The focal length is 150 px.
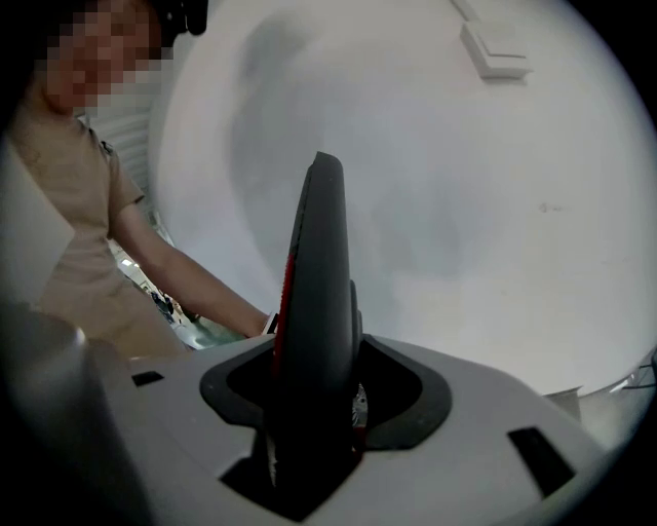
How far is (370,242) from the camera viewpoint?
36.5 centimetres

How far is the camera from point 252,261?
2.208 ft

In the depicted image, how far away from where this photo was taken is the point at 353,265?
427mm

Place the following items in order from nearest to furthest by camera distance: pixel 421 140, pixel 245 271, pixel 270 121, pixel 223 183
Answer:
pixel 421 140 < pixel 270 121 < pixel 223 183 < pixel 245 271

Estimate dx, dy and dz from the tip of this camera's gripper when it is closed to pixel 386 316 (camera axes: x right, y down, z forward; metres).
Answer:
(0.195, 0.131, 0.368)

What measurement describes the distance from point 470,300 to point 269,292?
78.9 centimetres

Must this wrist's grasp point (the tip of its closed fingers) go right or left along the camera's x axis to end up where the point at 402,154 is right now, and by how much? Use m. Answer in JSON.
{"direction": "right", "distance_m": 0.139}

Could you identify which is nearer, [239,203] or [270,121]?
[270,121]

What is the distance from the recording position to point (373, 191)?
11.66 inches

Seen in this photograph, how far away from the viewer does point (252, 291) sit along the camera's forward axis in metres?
0.819

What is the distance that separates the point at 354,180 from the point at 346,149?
0.065 meters

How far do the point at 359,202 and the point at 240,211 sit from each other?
1.517 feet

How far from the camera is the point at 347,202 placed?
33.7 cm

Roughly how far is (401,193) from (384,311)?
354mm

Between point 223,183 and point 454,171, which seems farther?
point 223,183

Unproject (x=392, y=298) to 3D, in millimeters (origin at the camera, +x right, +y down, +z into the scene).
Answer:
(183, 109, 422)

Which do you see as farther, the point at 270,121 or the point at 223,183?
the point at 223,183

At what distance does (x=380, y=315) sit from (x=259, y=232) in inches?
20.52

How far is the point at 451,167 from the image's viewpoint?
0.202m

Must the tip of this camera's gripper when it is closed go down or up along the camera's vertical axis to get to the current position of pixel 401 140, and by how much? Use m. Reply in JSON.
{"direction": "up", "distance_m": 0.265}

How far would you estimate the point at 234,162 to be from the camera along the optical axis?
0.420m

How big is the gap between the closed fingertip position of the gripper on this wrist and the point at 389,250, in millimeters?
296

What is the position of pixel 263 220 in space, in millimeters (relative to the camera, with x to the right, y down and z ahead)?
(-226, -139, 501)

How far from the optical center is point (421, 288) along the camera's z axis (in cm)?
36.0

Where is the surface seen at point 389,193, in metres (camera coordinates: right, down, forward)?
(0.120, -0.133, 0.283)

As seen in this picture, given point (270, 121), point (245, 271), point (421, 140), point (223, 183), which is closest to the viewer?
point (421, 140)

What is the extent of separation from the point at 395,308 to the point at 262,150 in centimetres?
59.4
